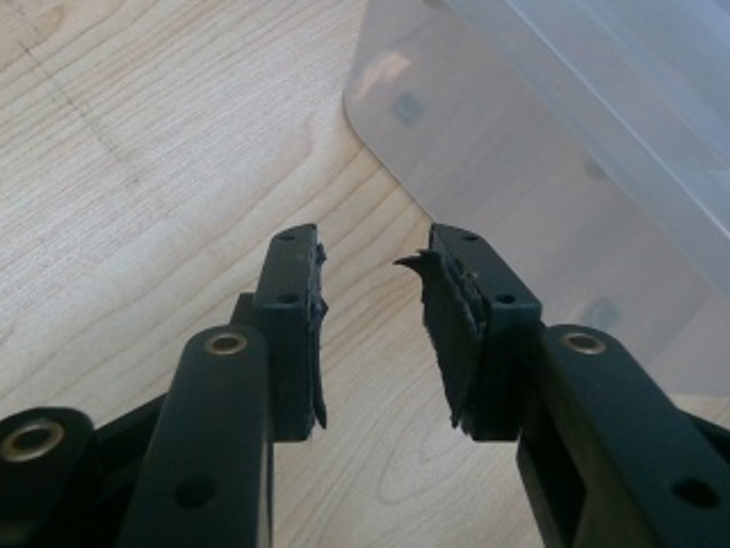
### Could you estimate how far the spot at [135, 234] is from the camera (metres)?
about 0.177 metres

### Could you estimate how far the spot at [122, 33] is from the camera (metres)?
about 0.193 metres

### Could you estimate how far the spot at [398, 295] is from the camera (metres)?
about 0.193 metres

